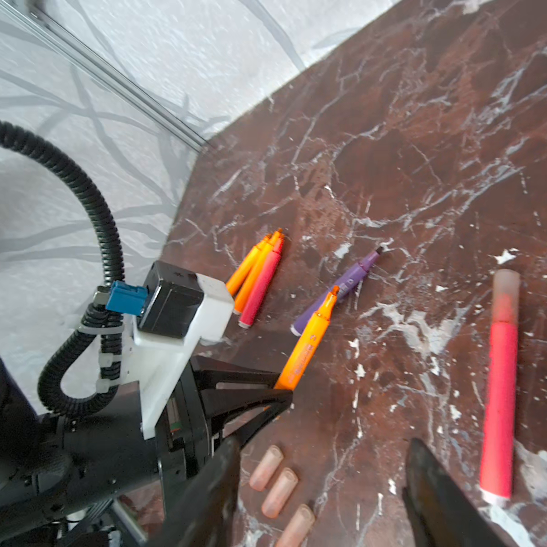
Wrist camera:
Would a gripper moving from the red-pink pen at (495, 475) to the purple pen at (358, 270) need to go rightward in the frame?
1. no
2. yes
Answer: 1
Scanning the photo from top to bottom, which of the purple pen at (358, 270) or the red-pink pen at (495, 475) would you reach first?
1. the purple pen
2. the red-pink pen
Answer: 1
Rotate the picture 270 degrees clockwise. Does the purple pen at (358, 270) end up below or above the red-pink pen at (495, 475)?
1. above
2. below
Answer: 2
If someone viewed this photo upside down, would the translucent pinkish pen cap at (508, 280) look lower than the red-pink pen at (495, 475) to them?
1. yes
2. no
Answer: 1
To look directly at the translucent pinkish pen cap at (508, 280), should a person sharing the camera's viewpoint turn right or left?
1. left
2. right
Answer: 2
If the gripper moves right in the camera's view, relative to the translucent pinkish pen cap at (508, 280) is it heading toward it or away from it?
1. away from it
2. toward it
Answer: 2
